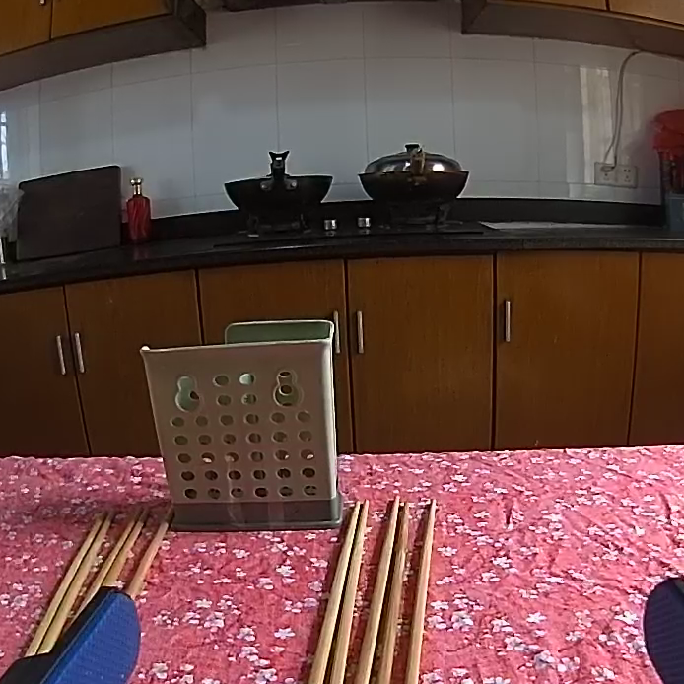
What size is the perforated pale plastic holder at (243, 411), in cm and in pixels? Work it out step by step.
Real size ~ 15.4 cm
Opposite edges: (236, 323), (247, 528)
Apparent size = sqrt((247 - 236)**2 + (528 - 323)**2) = 205 px
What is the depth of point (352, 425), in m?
1.62
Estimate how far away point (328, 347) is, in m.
0.40
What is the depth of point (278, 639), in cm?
32.4
